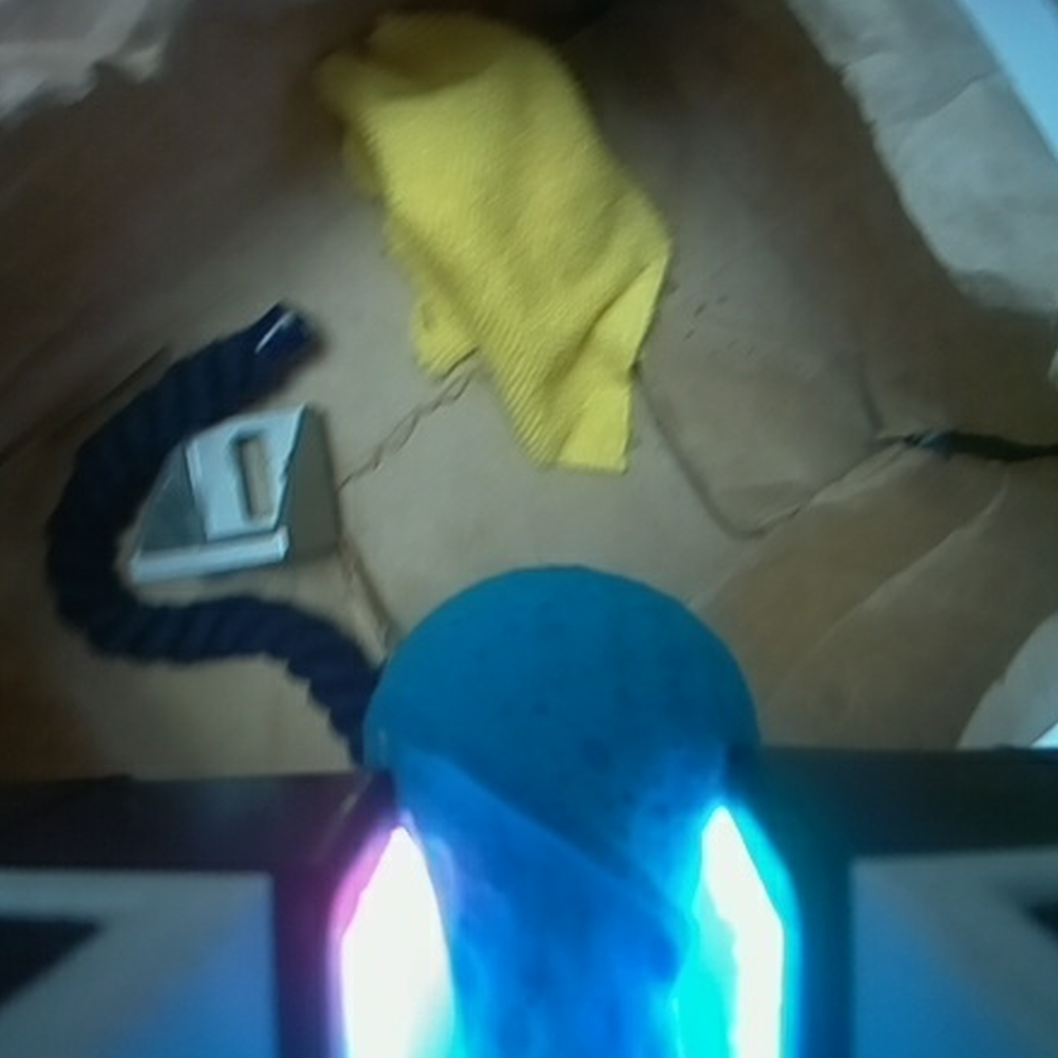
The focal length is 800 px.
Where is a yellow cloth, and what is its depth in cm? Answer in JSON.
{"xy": [506, 234], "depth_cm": 20.0}
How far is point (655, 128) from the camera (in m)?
0.233
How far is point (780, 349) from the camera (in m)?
0.238
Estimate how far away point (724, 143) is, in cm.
23.0
